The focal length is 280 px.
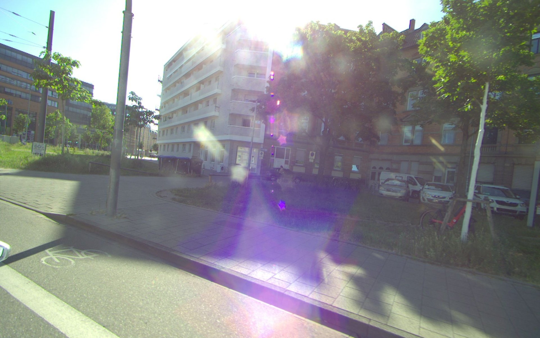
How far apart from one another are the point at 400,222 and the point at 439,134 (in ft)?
75.8

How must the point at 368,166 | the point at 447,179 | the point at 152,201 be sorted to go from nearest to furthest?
the point at 152,201, the point at 447,179, the point at 368,166

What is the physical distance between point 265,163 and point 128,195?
78.9ft

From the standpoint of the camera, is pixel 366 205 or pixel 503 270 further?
pixel 366 205

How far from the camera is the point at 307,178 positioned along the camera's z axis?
109 ft

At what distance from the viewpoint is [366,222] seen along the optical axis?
8.33 metres

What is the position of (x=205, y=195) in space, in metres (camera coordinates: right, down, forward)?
(-2.56, 0.69, 10.75)

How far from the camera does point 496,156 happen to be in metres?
23.7

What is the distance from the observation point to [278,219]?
23.6 feet

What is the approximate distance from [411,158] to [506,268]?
27352mm

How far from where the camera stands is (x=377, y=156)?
33.3 metres

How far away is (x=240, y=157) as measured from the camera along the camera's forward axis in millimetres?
37750

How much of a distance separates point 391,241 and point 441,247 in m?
1.08

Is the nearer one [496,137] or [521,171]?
[521,171]

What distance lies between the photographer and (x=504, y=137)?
23.5 m

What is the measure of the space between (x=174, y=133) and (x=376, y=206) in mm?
47152

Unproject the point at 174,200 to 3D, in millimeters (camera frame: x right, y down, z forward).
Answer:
(-3077, 723, 8835)

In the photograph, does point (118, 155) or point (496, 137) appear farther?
point (496, 137)

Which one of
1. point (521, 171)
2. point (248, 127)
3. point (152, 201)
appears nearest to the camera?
point (152, 201)

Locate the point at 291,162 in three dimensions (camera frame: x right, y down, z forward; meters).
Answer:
(2.46, -1.57, 32.96)

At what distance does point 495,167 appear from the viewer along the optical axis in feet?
78.6

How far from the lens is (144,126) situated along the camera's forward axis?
23.5 metres

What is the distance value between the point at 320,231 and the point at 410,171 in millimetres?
27185
